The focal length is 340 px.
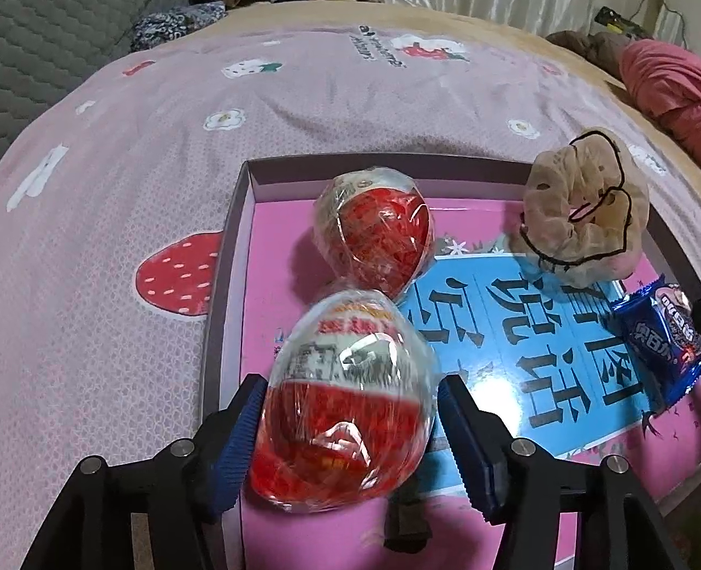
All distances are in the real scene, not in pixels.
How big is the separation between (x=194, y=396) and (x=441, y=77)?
1.316ft

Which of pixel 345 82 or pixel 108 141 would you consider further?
pixel 345 82

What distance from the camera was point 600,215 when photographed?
0.530 feet

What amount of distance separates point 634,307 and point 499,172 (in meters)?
0.121

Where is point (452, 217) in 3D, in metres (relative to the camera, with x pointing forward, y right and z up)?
(0.196, 0.061, 0.041)

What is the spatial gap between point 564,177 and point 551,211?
2.7 cm

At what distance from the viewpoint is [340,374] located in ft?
0.291

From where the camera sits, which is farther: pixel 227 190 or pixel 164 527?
pixel 227 190

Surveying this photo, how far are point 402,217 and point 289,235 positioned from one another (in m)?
0.075

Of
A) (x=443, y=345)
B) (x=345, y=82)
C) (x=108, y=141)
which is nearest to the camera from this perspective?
(x=443, y=345)

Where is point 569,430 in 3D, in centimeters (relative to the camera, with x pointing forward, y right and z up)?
(12.2, 10.1, -6.7)

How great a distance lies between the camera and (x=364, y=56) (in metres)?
0.372

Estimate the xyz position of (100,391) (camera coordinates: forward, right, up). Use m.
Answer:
(0.120, -0.117, -0.049)

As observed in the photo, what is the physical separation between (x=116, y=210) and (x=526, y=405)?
0.880 ft

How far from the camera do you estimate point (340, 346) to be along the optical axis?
9.3cm

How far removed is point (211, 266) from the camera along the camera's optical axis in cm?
16.9

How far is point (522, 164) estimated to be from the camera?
0.635ft

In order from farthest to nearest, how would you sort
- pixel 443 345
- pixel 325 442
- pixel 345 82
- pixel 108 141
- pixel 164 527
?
pixel 345 82, pixel 108 141, pixel 443 345, pixel 325 442, pixel 164 527

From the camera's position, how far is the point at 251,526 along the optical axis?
98 mm

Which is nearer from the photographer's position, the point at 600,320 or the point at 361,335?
the point at 361,335

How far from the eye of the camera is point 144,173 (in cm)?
21.0

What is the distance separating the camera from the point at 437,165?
19.4cm

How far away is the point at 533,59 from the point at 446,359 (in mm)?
714
